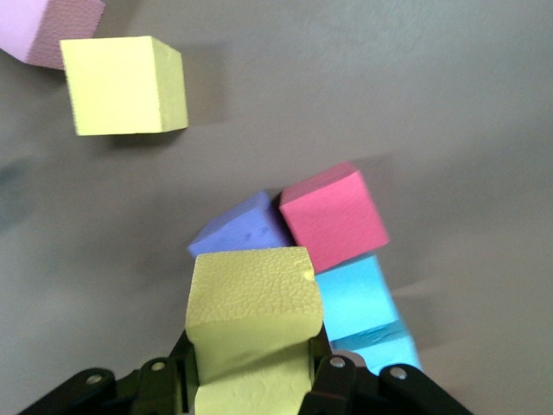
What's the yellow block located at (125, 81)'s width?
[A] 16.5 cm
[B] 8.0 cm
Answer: B
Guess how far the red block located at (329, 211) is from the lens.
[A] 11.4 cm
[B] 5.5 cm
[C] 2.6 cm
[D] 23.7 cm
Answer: D
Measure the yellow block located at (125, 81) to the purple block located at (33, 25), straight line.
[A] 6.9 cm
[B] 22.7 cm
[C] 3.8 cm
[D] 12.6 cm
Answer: A
